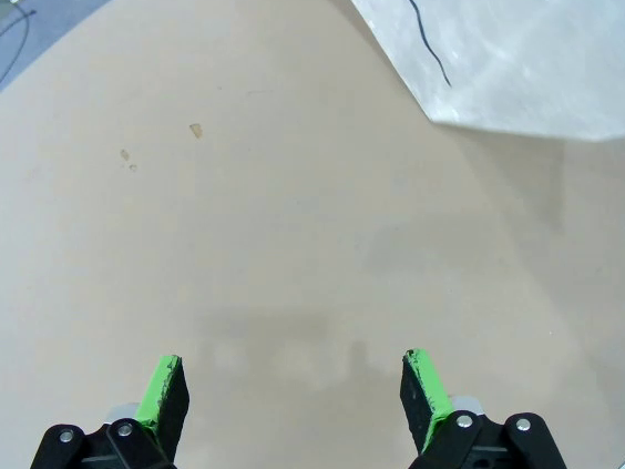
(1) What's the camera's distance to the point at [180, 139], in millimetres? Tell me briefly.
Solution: From where the picture was taken, the point at [180, 139] is about 263 millimetres away.
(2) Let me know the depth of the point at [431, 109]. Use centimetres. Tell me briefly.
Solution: The estimated depth of the point at [431, 109] from the camera is 26.3 centimetres.
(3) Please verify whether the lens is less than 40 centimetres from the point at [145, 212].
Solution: Yes.
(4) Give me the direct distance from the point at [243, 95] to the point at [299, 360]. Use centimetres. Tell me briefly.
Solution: The Euclidean distance from the point at [243, 95] to the point at [299, 360] measures 18.2 centimetres.
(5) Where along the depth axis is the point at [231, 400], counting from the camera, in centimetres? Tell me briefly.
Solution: The point at [231, 400] is at a depth of 23.9 centimetres.
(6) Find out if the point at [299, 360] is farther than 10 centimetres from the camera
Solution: Yes.
